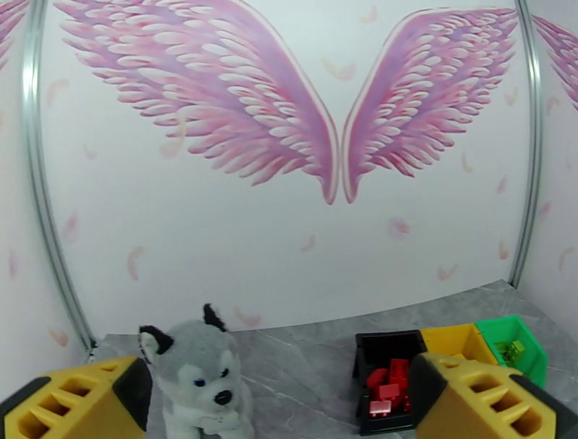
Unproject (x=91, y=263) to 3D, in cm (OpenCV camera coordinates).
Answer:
(-40.2, 7.9, 55.0)

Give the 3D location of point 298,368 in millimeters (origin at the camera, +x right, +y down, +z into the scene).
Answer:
(35, 265, 520)

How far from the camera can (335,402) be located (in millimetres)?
434

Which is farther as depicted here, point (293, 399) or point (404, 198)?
point (404, 198)

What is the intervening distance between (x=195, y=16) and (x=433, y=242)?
685 mm

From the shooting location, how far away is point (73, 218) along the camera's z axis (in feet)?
1.684

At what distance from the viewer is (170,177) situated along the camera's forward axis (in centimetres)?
52.2

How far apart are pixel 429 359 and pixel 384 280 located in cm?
59.8

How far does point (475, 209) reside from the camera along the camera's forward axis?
622 mm

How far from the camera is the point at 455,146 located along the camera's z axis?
569 mm

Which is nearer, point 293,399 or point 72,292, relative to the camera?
point 293,399

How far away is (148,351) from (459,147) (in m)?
0.693

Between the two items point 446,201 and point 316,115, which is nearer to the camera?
point 316,115

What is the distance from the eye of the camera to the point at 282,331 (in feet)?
2.066

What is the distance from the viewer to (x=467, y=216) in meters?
0.625

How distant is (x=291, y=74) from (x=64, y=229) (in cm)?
55.0

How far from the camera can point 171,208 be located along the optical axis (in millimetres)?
540
